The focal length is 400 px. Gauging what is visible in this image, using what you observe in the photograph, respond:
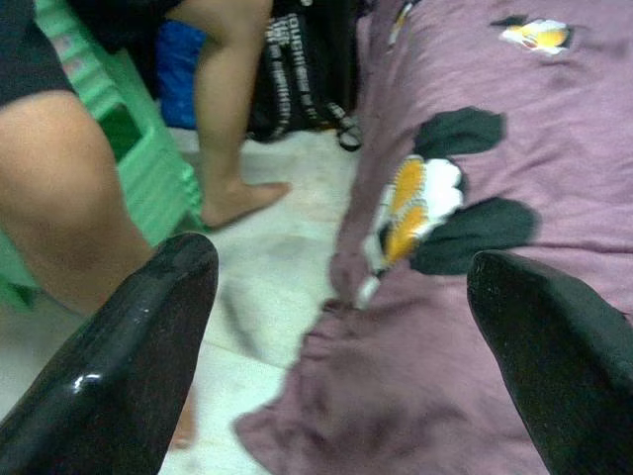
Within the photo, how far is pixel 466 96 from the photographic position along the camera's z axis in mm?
461

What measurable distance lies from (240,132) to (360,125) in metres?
0.386

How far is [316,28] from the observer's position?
101.6cm

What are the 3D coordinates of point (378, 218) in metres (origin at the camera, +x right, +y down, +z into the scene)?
(0.069, -0.023, 0.475)

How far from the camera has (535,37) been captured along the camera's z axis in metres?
0.578

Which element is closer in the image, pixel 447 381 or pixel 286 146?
pixel 447 381

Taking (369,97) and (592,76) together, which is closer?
(592,76)

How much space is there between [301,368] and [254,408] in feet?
0.395

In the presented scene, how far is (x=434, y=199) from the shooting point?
0.365 metres

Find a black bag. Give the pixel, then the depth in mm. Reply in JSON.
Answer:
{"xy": [303, 80], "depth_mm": 1066}

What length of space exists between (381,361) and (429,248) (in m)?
0.096

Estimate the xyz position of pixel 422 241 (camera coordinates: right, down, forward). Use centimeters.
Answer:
(8.5, 0.4, 33.1)

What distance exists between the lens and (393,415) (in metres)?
0.254

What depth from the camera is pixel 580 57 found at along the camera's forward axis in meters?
0.515

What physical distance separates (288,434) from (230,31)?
0.642m

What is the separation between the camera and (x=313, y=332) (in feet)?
2.140

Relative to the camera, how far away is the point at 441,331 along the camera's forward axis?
0.833 ft

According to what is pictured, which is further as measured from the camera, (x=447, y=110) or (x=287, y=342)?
(x=287, y=342)
